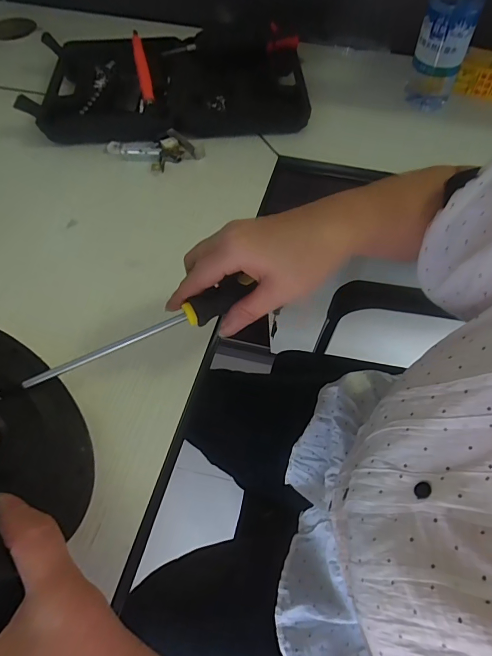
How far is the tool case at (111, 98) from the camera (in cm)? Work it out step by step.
Opposite edges: (15, 102), (307, 91)
Physical size ≈ 40.4 cm
Apparent size = √((307 − 15)² + (102 − 91)²) = 292 px
Focal length ≈ 380 px
Distance = focal length × physical size ÷ apparent size = 380 × 40.4 ÷ 292 = 52.6 cm
